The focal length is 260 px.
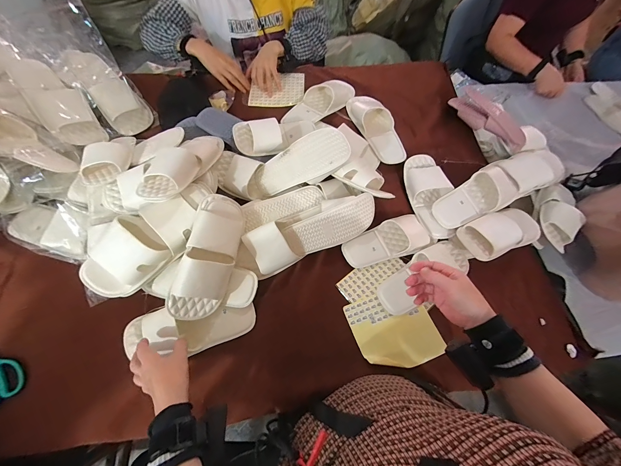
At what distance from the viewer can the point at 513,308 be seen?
0.603 meters

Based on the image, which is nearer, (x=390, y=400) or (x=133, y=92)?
(x=390, y=400)

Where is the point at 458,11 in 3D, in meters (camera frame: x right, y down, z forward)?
(0.700, -1.046, 1.242)

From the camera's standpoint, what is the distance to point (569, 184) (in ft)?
2.611

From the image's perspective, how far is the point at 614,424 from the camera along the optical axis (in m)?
1.225

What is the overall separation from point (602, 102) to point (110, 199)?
67.03 inches

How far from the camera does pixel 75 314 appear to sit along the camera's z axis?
55.2cm

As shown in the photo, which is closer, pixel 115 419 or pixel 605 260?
pixel 115 419

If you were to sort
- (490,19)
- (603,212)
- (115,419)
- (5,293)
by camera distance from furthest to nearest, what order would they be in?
(490,19) > (603,212) > (5,293) > (115,419)

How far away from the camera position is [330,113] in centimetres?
77.6

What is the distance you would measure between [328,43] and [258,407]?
199.6 centimetres

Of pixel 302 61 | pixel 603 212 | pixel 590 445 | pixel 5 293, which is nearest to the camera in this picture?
pixel 590 445

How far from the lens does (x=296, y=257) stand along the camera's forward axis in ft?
1.884

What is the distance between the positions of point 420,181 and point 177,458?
718 mm

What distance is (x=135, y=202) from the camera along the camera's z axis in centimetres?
57.1

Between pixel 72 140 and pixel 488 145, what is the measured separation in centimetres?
119.0

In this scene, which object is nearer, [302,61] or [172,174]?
[172,174]

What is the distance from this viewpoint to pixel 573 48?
1.240 m

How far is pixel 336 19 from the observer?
204.8cm

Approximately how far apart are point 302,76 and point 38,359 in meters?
1.000

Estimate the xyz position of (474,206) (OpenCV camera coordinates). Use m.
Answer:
(0.406, -0.065, 0.651)

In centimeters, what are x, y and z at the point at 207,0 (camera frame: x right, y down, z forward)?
(-32.9, -74.0, 83.9)

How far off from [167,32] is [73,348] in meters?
0.864
